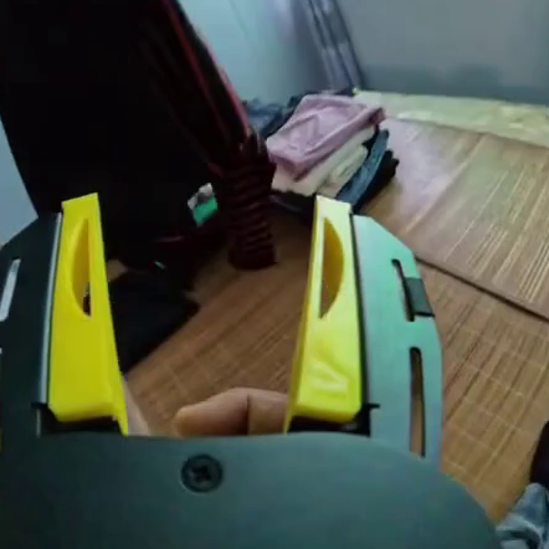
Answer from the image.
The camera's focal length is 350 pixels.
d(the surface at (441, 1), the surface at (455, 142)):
1.02 meters
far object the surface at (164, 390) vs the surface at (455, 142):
the surface at (455, 142)
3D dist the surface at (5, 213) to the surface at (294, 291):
1.46 meters
